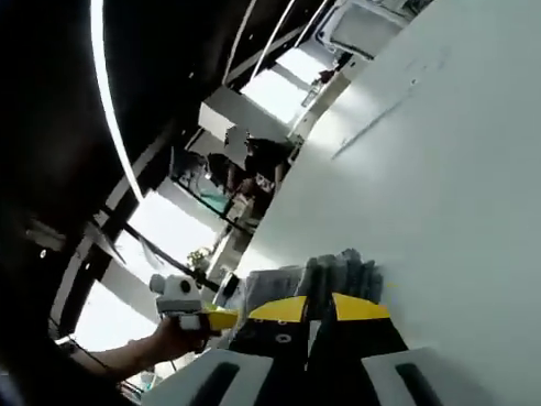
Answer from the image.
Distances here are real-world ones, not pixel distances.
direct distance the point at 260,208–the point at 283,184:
152 centimetres
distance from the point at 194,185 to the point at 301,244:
184 centimetres
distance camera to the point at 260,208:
241 centimetres
